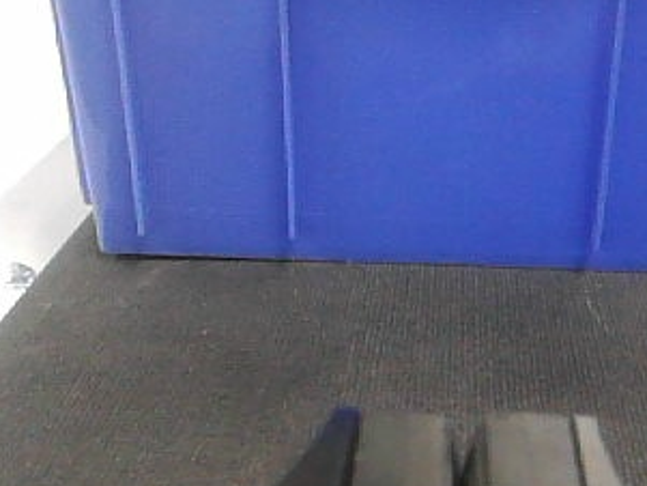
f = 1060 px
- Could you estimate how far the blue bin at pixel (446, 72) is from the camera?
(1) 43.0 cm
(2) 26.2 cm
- 1
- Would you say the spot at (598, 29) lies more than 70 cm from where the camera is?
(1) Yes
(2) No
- 2
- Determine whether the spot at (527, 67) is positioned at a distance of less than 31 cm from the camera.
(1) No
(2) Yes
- 1
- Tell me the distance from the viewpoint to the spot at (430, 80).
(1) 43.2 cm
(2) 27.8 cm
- 1
